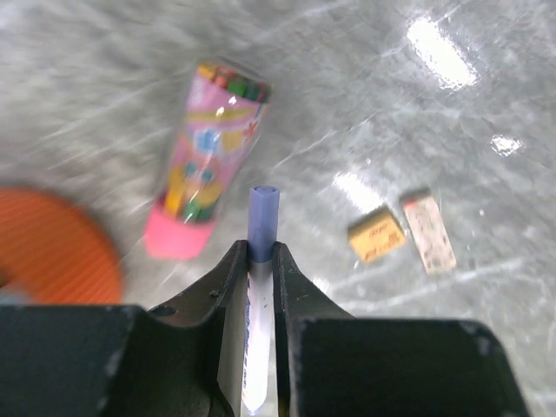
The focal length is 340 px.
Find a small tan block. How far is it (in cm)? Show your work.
Position in the image: (373, 238)
Edges: (354, 248), (397, 224)
Span in pixels = sqrt((397 - 354)^2 + (248 - 224)^2) = 49 px
True span: about 3.2 cm
Distance from the camera = focal length * true span / span in pixels = 340 * 3.2 / 49 = 22.2 cm
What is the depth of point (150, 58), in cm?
21.2
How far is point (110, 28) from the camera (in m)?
0.208
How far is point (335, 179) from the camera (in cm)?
22.6
